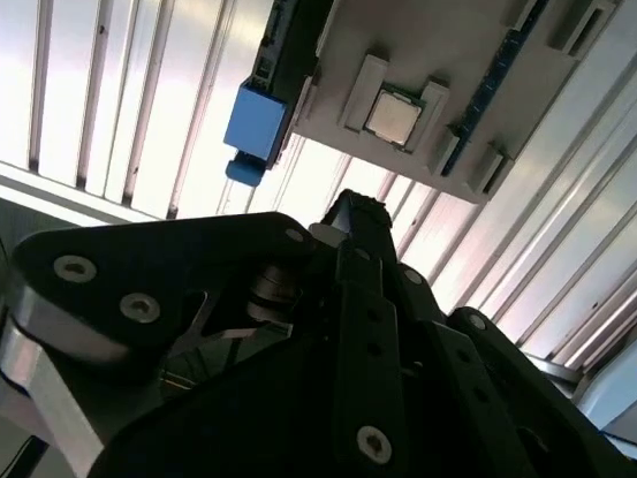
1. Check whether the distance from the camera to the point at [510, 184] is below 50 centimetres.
Yes
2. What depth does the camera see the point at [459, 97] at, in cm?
The point at [459, 97] sits about 33 centimetres away.
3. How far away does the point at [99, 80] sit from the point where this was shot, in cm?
35 centimetres, roughly.
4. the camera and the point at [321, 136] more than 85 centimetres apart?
No
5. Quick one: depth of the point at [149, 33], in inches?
The point at [149, 33] sits about 13 inches away.
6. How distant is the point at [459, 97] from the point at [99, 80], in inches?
Roughly 11 inches.
